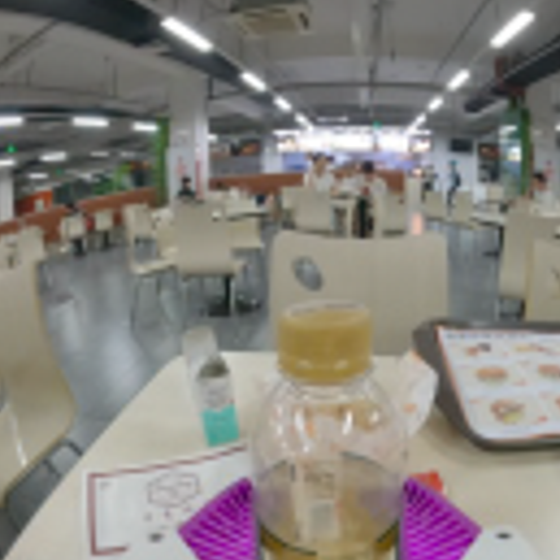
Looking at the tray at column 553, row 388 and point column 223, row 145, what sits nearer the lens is the tray at column 553, row 388.
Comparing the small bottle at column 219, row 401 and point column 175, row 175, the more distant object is point column 175, row 175.
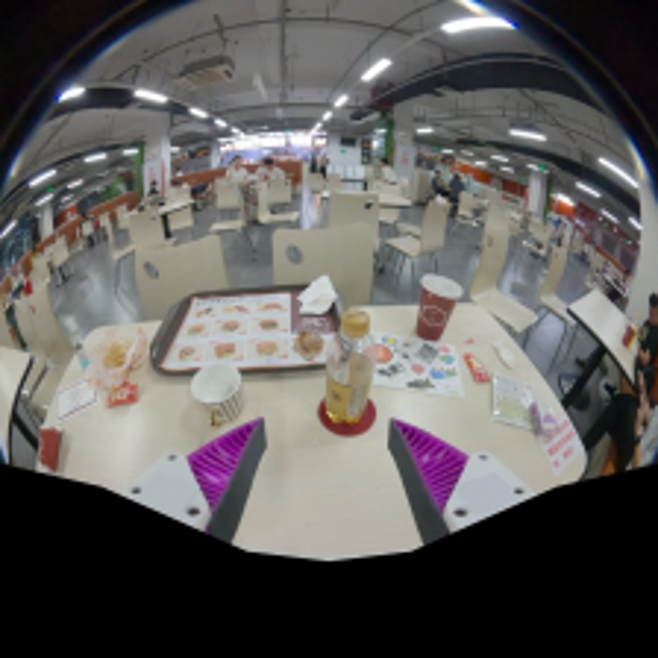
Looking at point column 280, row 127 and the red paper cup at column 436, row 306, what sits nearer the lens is the red paper cup at column 436, row 306.
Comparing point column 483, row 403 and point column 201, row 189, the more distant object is point column 201, row 189.
